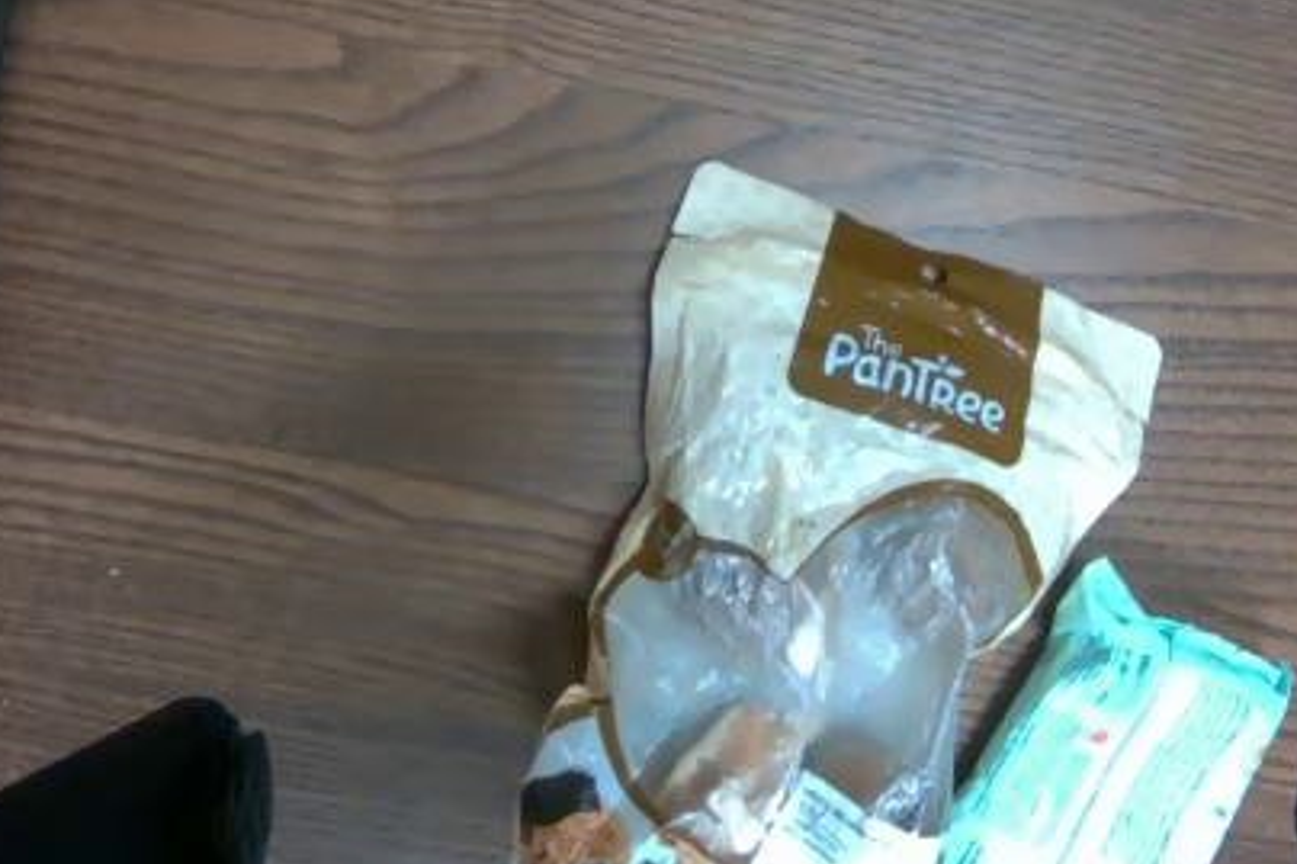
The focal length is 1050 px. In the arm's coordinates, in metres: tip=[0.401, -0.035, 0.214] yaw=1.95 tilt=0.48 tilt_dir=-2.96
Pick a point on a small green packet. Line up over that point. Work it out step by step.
Small green packet: at (1122, 759)
Going straight down, the gripper lands at: (675, 523)
Gap right in the image ≈ 0.132 m
Gap up in the image ≈ -0.069 m
Image right, in the arm's axes = (cos(yaw), sin(yaw)) = (cos(1.95), sin(1.95)) = (-0.370, 0.929)
Image up, in the arm's axes = (-sin(yaw), cos(yaw)) = (-0.929, -0.370)
Move = gap right × image right + gap up × image up = 0.132 × (-0.370, 0.929) + (-0.069) × (-0.929, -0.370) = (0.015, 0.148) m
Goal = tip + move = (0.401, -0.035) + (0.015, 0.148) = (0.416, 0.113) m
Distance to move = √(0.015² + 0.148²) = 0.149 m
Lined up before moving (within 0.02 m)? 0.149 ≥ 0.02, so no
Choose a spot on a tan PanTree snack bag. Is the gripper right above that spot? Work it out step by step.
Tan PanTree snack bag: at (900, 403)
Going straight down, the gripper lands at: (675, 523)
Gap right in the image ≈ 0.061 m
Gap up in the image ≈ 0.034 m
Image right, in the arm's axes = (cos(yaw), sin(yaw)) = (cos(1.95), sin(1.95)) = (-0.370, 0.929)
Image up, in the arm's axes = (-sin(yaw), cos(yaw)) = (-0.929, -0.370)
Move = gap right × image right + gap up × image up = 0.061 × (-0.370, 0.929) + 0.034 × (-0.929, -0.370) = (-0.054, 0.044) m
Goal = tip + move = (0.401, -0.035) + (-0.054, 0.044) = (0.347, 0.009) m
Distance to move = √((-0.054)² + 0.044²) = 0.070 m
Lined up (within 0.02 m)? 0.070 ≥ 0.02, so no
